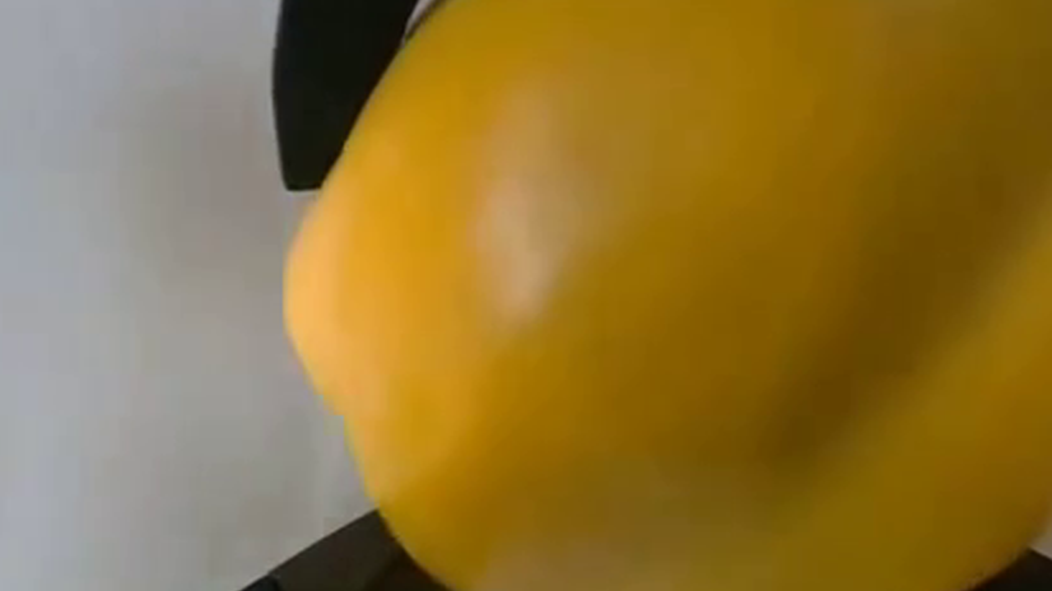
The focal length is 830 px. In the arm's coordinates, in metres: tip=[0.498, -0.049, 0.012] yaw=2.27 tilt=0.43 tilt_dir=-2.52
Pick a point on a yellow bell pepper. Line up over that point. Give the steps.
Yellow bell pepper: pixel (745, 268)
Going straight down, the gripper lands at: (651, 496)
Gap right in the picture ~ 0.001 m
Gap up in the picture ~ 0.021 m
Picture right, in the arm's axes = (cos(yaw), sin(yaw)) = (cos(2.27), sin(2.27)) = (-0.644, 0.765)
Picture up, in the arm's axes = (-sin(yaw), cos(yaw)) = (-0.765, -0.644)
Move = gap right * picture right + gap up * picture up = 0.001 * (-0.644, 0.765) + 0.021 * (-0.765, -0.644) = (-0.017, -0.013) m
Goal = tip + move = (0.498, -0.049) + (-0.017, -0.013) = (0.481, -0.062) m
Length of the move = sqrt((-0.017)**2 + (-0.013)**2) = 0.021 m
Lined up to begin with (within 0.02 m)? 0.021 >= 0.02, so no
